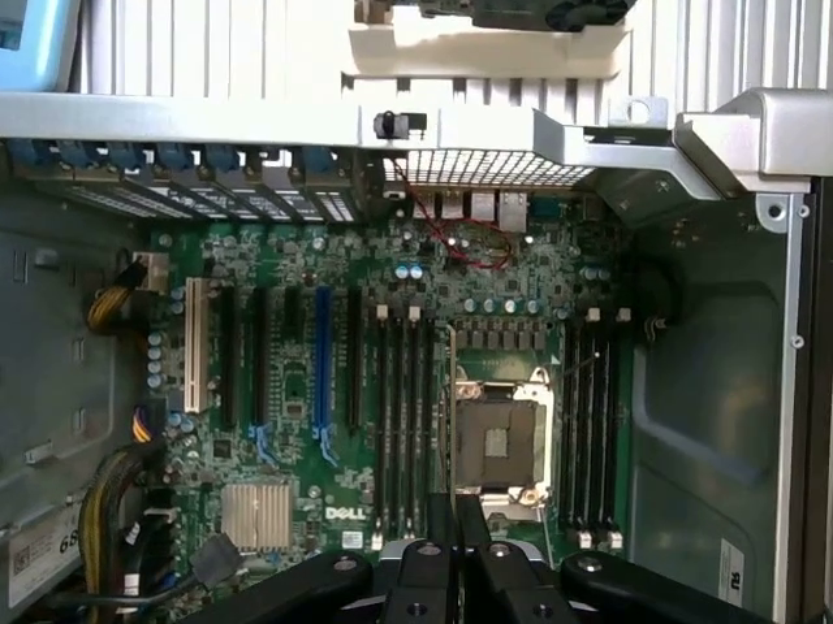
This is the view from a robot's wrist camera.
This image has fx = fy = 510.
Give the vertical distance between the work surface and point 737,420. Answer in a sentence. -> Its height is 109 millimeters.
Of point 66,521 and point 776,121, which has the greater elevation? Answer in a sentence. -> It's point 776,121.
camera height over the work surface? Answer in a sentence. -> The camera is at 345 millimeters.
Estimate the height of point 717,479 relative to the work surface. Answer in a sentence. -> It's 92 millimeters up.
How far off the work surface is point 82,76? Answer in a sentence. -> Its height is 0 millimeters.
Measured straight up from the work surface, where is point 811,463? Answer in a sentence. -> Its height is 151 millimeters.
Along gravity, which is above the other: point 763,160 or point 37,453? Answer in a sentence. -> Point 763,160 is higher.
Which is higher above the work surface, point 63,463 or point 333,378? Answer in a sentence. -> Point 63,463 is higher.
